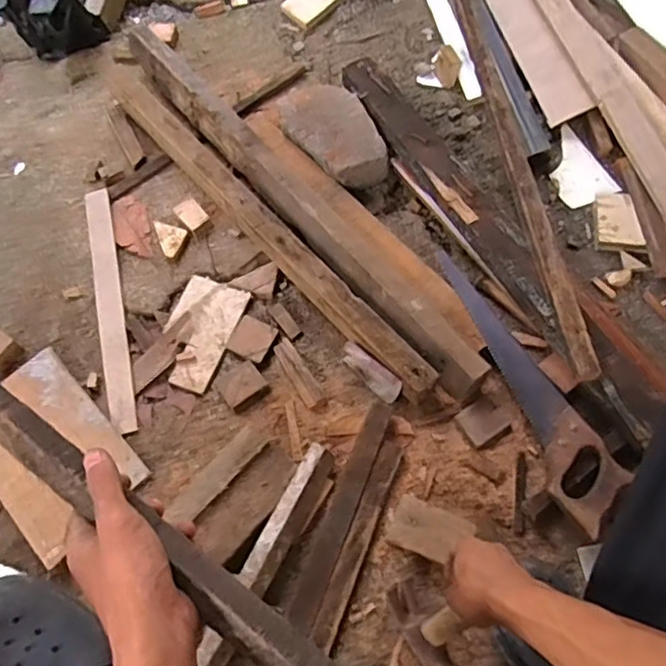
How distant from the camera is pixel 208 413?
88.3cm

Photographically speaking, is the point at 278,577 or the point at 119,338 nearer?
the point at 278,577

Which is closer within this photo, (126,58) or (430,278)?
(430,278)

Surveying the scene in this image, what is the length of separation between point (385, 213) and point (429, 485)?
1.484 feet

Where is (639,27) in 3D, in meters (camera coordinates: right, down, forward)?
(0.525, -0.524, 1.051)

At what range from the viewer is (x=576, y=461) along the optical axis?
2.545 ft

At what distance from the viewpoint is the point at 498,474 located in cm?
81.1

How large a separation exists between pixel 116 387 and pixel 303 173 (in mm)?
446

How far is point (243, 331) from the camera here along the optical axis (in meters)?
0.938

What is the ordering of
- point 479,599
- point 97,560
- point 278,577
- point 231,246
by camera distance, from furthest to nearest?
point 231,246 → point 278,577 → point 479,599 → point 97,560

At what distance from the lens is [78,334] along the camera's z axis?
0.947m

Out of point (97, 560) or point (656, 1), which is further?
point (656, 1)

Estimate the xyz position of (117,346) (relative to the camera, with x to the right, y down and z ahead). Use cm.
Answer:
(-32.6, 2.0, 92.6)

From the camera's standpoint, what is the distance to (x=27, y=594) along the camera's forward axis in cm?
67.2

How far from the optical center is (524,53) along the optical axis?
1.088m

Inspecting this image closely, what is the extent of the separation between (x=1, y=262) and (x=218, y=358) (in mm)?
419

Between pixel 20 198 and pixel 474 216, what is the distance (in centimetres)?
76.8

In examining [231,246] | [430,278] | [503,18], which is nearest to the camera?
[430,278]

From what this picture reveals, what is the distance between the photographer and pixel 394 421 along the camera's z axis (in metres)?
0.847

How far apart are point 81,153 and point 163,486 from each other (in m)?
0.625

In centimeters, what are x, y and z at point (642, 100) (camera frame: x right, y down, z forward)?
(49.9, -37.4, 98.7)

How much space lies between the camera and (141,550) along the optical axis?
0.376 metres

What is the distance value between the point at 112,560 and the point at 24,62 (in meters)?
1.183
